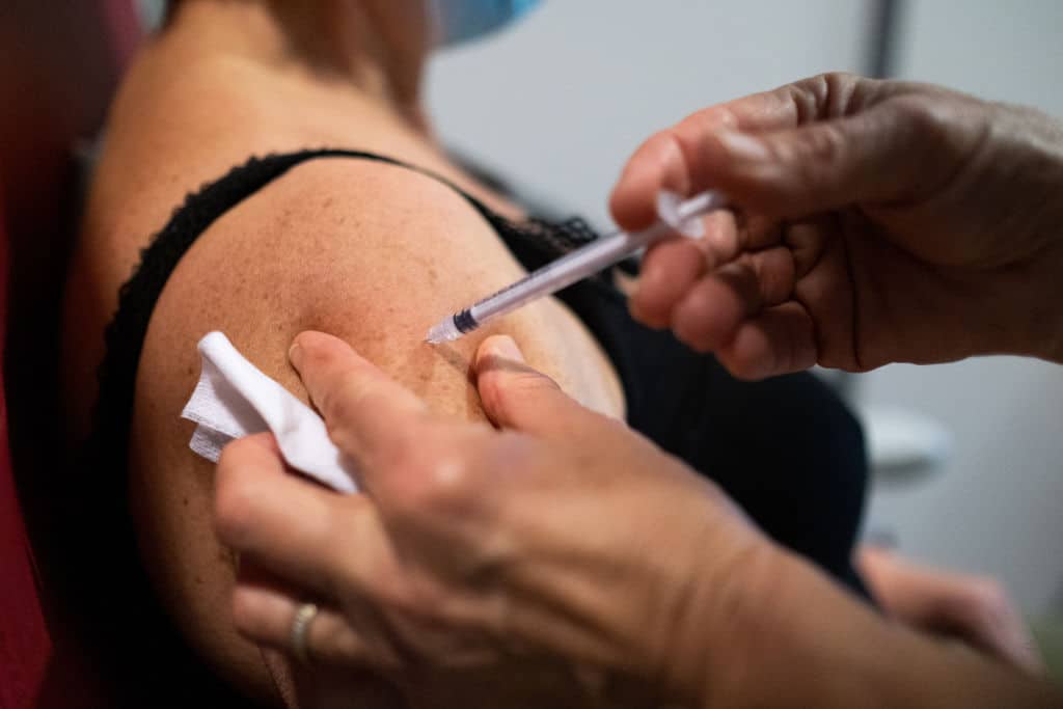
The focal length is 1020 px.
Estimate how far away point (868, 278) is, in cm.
33.8
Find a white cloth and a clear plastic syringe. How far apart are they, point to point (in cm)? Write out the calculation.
White cloth: pixel (257, 412), depth ≈ 27.8 cm
Clear plastic syringe: pixel (579, 265), depth ≈ 27.7 cm
Difference in the image plane ≈ 9.7 cm
Depth difference = 27.8 - 27.7 = 0.1 cm
Total distance = √(difference in the image plane² + depth difference²) = √(9.7² + 0.1²) = 9.7 cm
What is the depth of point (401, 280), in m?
0.304
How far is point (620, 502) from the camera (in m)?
0.229
